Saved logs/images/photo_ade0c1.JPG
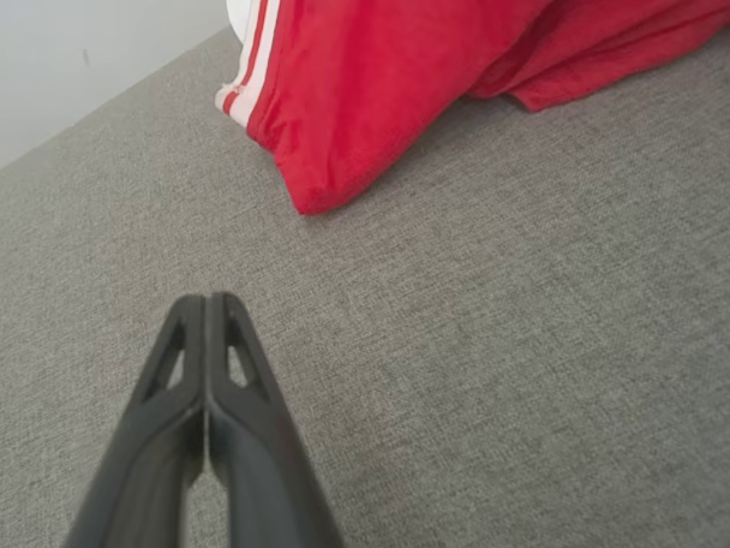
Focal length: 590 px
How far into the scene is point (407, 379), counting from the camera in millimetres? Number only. 162
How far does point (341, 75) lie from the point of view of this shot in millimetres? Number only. 195
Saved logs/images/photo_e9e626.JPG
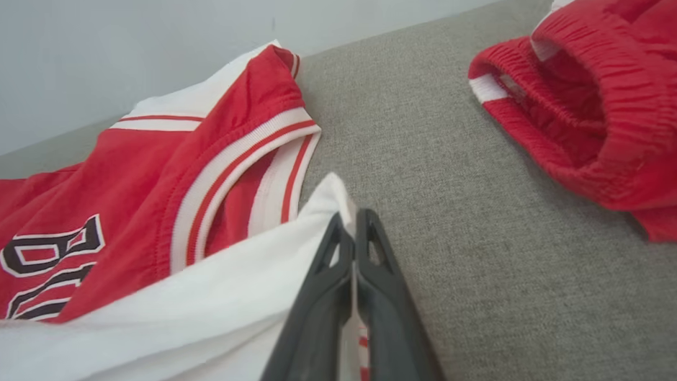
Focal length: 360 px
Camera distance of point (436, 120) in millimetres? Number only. 179
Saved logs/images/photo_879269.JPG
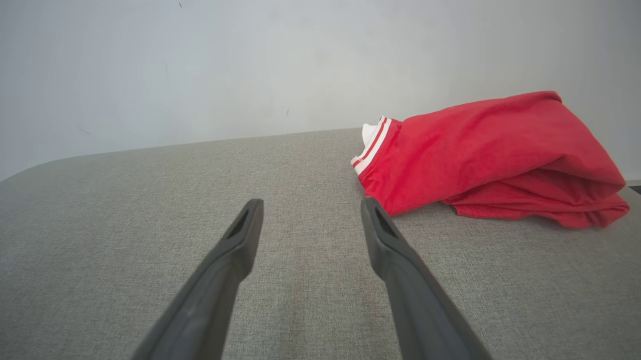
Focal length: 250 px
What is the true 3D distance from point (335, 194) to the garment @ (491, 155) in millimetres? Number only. 139
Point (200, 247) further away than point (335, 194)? No
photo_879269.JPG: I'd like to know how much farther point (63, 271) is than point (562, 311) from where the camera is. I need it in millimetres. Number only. 52
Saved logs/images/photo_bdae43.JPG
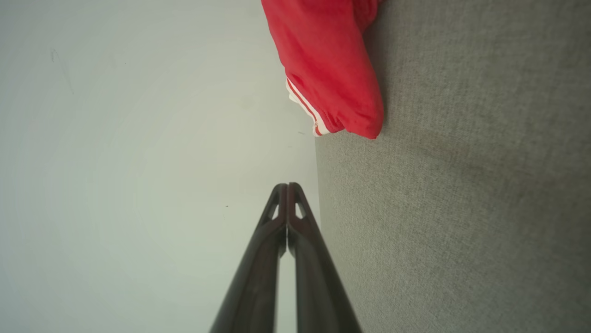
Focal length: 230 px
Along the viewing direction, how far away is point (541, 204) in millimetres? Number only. 81
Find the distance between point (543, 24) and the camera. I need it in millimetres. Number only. 76
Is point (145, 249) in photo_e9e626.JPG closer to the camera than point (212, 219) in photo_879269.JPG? Yes
